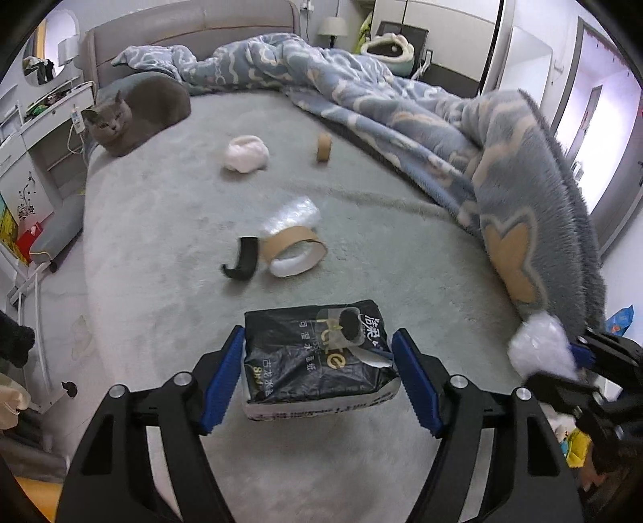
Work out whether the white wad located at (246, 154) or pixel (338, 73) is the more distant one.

Pixel (338, 73) sits farther back.

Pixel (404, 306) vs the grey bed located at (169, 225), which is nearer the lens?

Pixel (404, 306) is closest.

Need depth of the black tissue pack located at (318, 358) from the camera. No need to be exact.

Looks like 10 cm.

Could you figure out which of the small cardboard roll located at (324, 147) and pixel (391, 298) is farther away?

The small cardboard roll located at (324, 147) sits farther back.

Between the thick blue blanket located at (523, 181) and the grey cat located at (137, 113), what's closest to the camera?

That's the thick blue blanket.

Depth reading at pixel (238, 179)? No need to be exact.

Roughly 32 cm.

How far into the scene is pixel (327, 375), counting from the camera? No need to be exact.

It's about 9 cm away.

